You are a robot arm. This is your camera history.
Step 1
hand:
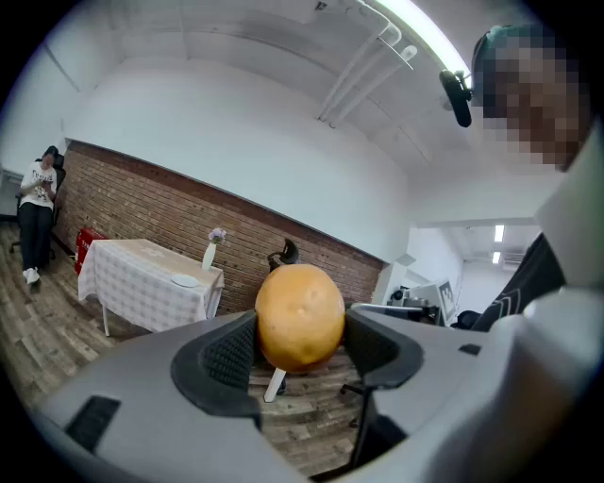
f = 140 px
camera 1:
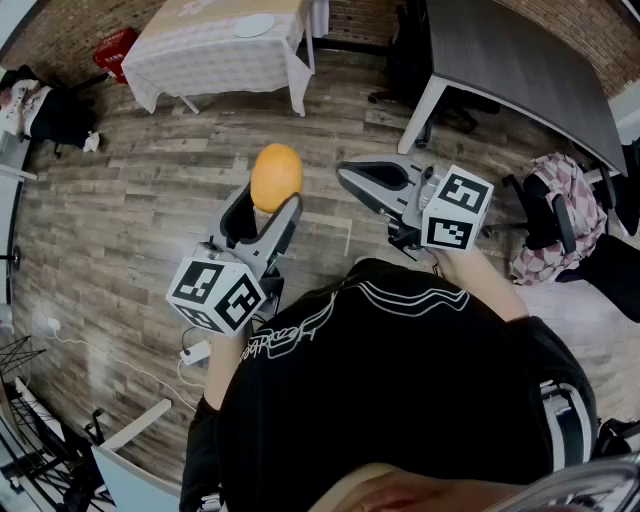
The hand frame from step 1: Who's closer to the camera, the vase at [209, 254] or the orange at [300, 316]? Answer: orange
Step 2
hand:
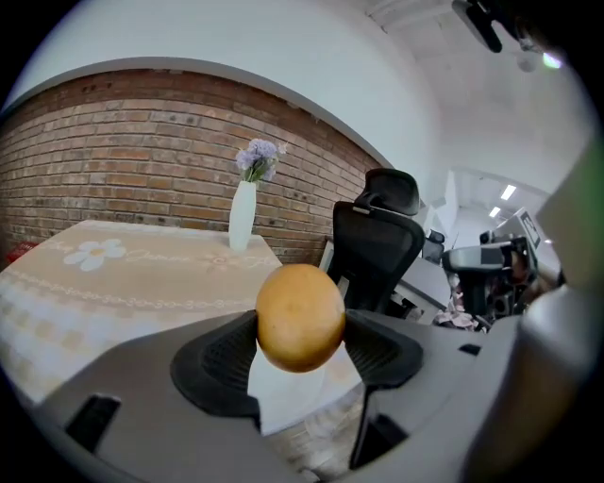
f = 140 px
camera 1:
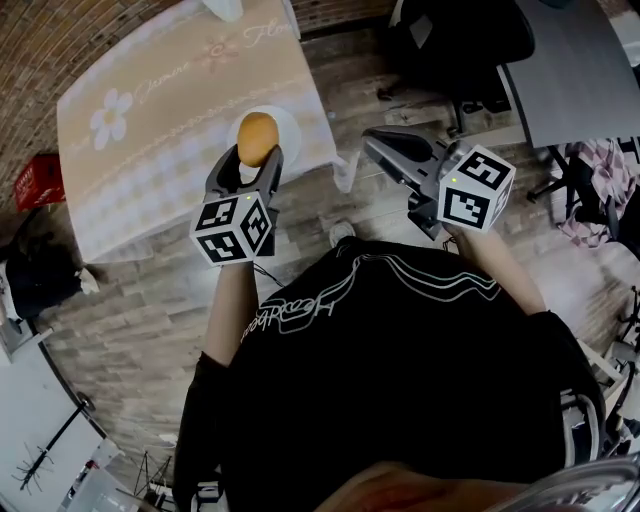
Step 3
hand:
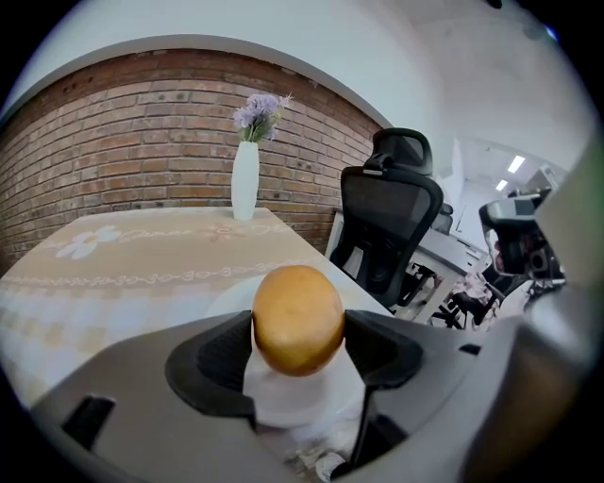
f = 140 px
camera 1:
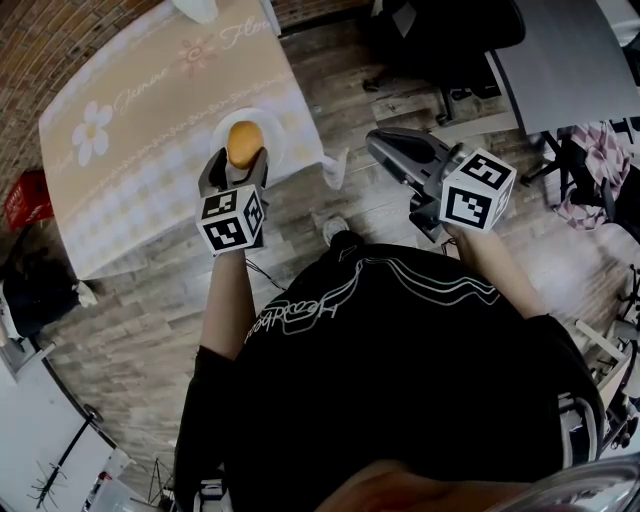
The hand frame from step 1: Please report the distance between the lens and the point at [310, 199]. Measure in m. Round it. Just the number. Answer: 1.5
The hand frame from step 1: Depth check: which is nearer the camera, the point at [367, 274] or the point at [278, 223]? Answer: point at [278, 223]
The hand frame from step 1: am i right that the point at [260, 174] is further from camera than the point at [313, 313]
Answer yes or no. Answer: yes
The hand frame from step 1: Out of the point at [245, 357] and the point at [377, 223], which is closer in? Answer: point at [245, 357]
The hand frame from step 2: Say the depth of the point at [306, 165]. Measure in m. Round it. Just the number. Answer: 0.8
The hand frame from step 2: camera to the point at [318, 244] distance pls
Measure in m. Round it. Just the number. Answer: 1.0
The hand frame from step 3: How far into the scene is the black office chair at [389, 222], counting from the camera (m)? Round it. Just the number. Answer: 0.5
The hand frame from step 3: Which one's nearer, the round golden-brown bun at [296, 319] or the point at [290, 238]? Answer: round golden-brown bun at [296, 319]
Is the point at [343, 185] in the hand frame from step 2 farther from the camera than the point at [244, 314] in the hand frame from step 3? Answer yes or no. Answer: yes
